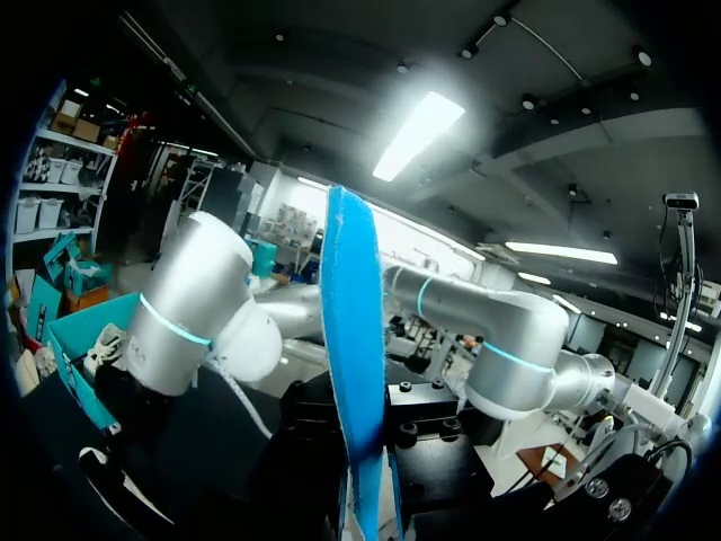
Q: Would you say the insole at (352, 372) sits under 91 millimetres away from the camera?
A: yes
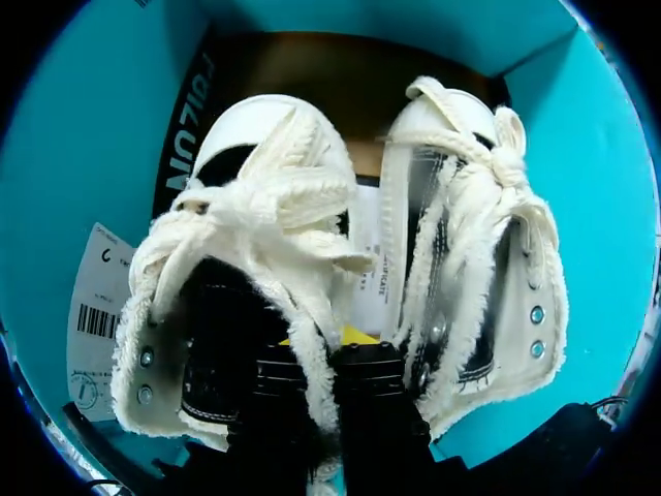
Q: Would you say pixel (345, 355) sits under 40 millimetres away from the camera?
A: no
